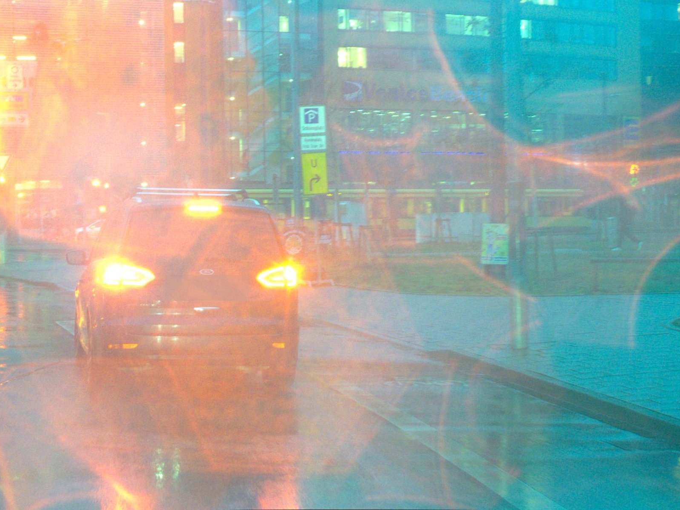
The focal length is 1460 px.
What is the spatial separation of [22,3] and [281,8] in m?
24.2

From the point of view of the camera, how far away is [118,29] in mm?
52847

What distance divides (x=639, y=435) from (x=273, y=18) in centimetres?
2074

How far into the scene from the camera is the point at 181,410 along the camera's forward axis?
11906 mm

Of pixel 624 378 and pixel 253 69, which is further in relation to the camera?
pixel 253 69

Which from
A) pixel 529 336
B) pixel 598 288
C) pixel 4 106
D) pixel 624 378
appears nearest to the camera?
pixel 624 378

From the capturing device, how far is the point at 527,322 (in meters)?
15.8

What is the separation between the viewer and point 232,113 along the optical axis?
30.7 m

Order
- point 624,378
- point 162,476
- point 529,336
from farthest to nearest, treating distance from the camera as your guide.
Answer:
point 529,336, point 624,378, point 162,476

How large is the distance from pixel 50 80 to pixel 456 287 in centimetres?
2679

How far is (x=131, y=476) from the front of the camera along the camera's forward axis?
1171 centimetres

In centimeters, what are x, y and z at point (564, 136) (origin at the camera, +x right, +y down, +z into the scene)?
(431, -227, 2801)

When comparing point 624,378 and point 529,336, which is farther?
point 529,336

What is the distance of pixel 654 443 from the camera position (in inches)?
410

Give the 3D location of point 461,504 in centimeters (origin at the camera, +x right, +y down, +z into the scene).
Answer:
(67, 137, 807)

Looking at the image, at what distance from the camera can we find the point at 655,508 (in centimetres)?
787

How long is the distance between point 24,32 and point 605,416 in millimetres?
43683

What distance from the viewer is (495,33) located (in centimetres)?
3038

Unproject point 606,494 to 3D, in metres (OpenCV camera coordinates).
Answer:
(1.53, 1.37, 8.35)

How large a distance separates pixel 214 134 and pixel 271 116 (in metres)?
1.25

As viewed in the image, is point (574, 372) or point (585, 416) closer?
point (585, 416)

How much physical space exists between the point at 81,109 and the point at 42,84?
1636 millimetres

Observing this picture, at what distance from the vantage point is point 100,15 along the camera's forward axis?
52.6m
